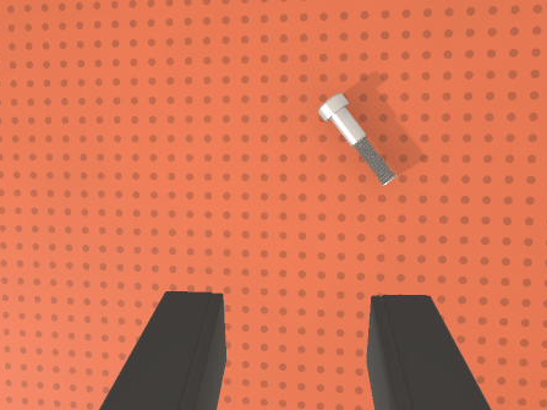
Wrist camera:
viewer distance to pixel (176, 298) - 9 cm.
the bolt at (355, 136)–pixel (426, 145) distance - 4 cm.
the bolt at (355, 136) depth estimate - 26 cm.
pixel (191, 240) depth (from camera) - 29 cm.
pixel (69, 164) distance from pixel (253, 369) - 16 cm.
